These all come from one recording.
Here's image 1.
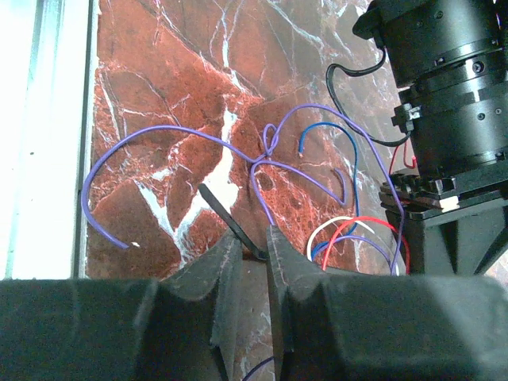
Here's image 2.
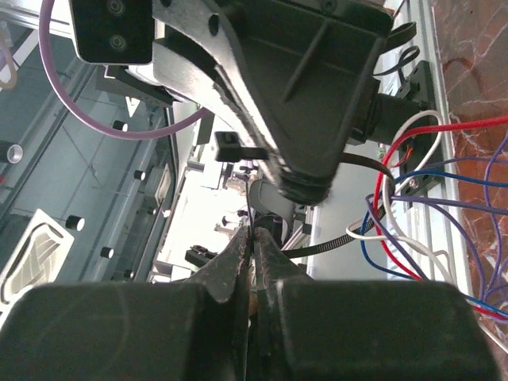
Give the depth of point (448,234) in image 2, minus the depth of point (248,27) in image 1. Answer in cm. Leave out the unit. 9
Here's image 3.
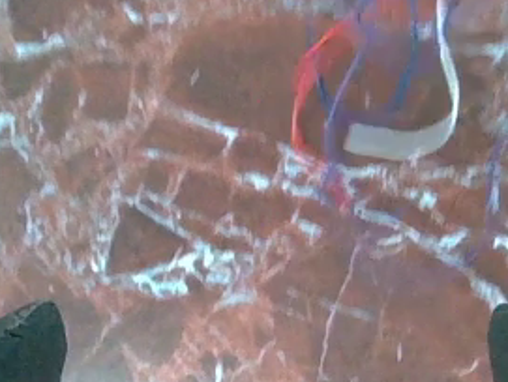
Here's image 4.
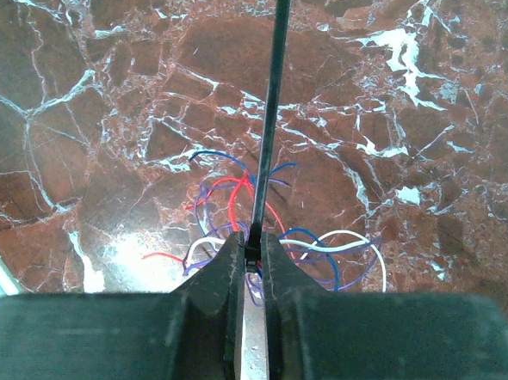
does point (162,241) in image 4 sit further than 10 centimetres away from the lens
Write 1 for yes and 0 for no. 1
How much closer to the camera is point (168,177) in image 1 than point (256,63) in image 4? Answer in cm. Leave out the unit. 17
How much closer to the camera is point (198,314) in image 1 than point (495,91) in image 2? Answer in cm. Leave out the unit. 25
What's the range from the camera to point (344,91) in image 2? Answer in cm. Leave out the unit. 11
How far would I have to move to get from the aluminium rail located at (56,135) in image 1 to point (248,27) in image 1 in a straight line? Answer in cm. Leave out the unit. 16
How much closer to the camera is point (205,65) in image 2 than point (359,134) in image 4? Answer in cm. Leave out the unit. 16
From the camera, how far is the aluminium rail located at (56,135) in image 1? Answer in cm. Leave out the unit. 12
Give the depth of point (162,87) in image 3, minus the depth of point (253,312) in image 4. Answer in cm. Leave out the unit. 11
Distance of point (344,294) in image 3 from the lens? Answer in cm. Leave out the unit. 35
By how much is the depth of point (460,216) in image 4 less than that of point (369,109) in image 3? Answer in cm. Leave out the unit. 9
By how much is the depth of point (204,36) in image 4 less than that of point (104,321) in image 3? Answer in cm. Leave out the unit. 5
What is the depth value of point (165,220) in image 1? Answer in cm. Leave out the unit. 14
